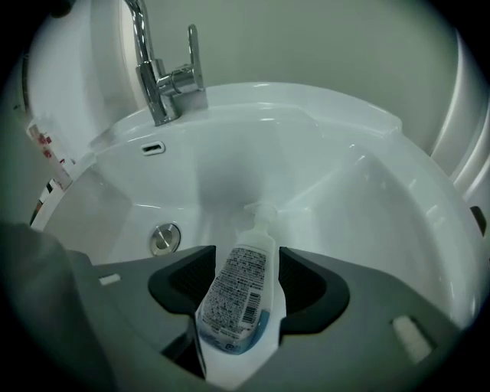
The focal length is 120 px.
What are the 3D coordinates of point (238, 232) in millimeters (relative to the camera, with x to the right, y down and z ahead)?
(-9, 61, 167)

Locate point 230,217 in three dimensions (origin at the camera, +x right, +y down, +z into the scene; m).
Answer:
(-0.025, 0.041, 0.186)

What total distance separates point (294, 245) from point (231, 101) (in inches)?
9.78

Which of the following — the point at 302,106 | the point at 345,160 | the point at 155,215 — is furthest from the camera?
the point at 155,215

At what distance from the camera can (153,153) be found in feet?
0.490

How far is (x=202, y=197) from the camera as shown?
0.191 metres

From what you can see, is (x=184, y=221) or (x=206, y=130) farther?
(x=184, y=221)

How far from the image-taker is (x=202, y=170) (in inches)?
6.31

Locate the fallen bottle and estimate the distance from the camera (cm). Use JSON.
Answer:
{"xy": [238, 295], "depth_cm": 7.9}

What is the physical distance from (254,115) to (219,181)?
0.105 metres

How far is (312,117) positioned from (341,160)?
8.7cm

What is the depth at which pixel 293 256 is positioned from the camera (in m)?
0.072

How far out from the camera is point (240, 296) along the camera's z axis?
78 millimetres

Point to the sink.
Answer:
(367, 200)

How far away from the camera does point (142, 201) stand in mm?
208

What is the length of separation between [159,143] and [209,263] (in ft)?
0.567

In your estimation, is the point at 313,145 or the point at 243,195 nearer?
the point at 313,145

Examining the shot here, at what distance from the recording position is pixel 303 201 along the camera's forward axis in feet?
0.559

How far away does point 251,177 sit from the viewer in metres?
0.162
